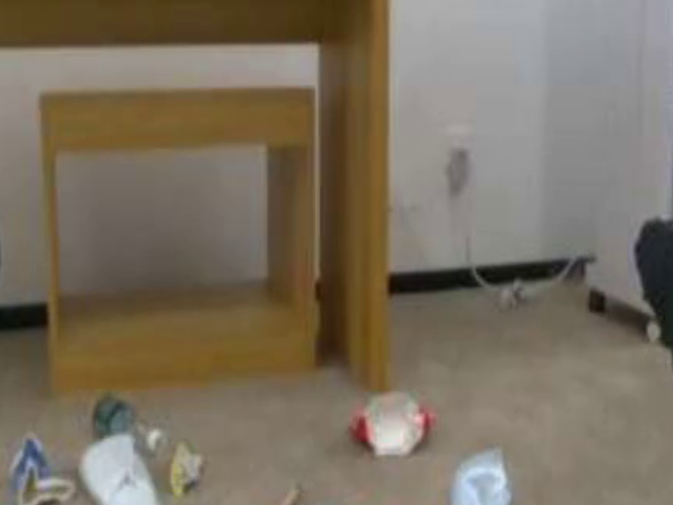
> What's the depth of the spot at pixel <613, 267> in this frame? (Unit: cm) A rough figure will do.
~209 centimeters
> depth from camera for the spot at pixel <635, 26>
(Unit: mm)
~1948 millimeters
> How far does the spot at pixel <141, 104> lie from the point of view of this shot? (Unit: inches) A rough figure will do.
~60 inches
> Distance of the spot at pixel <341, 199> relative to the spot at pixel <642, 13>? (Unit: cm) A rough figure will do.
~84 centimeters
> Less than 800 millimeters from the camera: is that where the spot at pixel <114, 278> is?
no
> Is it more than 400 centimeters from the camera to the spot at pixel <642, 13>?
no
